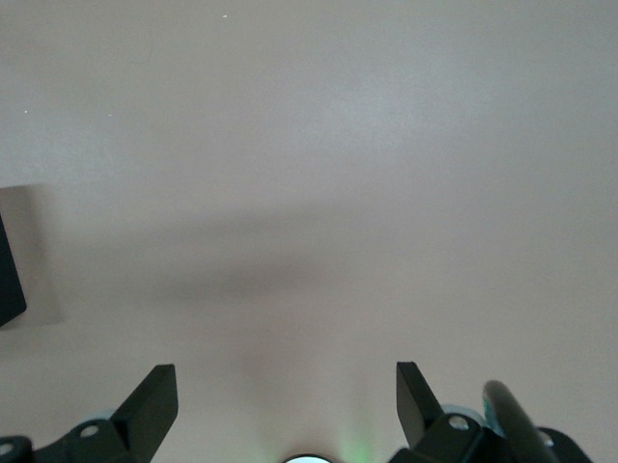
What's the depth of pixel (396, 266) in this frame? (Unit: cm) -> Its depth is about 63.6 cm.
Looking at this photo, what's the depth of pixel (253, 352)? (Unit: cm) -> It's about 68.0 cm away.
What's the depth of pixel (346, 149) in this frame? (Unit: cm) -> The camera is 59.8 cm from pixel (346, 149).
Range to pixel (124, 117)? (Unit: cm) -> It's roughly 60.1 cm from the lens.
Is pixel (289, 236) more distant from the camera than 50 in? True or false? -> False.
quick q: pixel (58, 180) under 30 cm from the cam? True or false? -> False.
